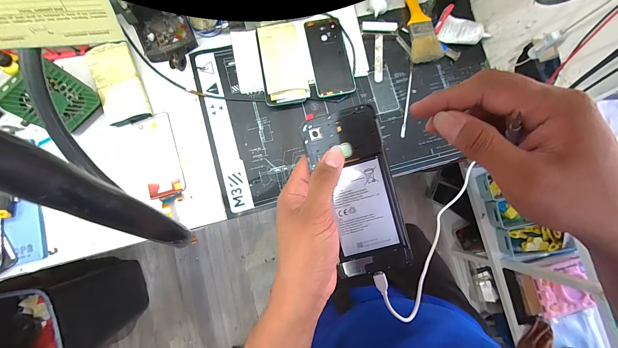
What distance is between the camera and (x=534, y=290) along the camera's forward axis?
3.173 feet

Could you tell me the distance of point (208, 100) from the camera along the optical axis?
1.690ft

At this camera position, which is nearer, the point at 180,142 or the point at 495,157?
the point at 495,157

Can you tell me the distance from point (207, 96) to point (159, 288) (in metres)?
1.07

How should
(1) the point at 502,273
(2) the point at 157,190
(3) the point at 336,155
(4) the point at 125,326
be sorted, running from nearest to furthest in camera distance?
(3) the point at 336,155 → (2) the point at 157,190 → (1) the point at 502,273 → (4) the point at 125,326

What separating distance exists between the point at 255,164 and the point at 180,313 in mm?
1063

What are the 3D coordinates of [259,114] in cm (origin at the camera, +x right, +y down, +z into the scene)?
(-9.7, -11.6, 52.1)

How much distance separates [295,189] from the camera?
0.824ft

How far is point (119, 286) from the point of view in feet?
3.61

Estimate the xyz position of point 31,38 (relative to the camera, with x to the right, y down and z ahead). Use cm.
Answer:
(-20.8, -10.1, 20.1)

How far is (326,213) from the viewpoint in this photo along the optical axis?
0.22 m

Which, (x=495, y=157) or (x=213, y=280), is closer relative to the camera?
(x=495, y=157)

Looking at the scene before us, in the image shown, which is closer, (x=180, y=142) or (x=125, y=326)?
(x=180, y=142)

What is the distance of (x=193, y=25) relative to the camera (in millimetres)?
516

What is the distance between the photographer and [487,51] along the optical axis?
1.798 feet

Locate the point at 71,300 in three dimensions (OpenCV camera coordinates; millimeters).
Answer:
(-748, 397, 841)

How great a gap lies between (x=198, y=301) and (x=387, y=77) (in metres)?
1.23

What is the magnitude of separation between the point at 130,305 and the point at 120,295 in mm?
101

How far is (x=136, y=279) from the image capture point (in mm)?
1202

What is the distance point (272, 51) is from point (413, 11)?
29.6cm

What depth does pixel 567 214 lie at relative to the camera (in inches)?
6.19

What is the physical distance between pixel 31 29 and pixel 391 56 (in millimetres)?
530

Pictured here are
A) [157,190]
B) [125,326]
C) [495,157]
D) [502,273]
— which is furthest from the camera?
[125,326]
